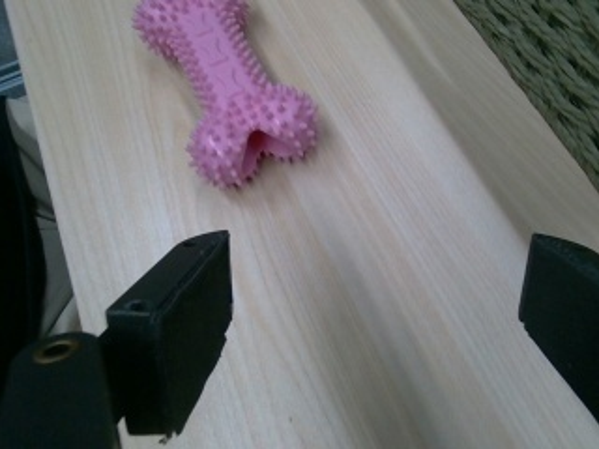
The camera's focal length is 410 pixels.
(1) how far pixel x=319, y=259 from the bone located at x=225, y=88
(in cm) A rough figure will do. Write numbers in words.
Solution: eight centimetres
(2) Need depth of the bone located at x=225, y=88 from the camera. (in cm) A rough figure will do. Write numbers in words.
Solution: eighteen centimetres
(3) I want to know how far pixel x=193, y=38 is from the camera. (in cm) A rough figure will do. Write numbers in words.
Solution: nineteen centimetres
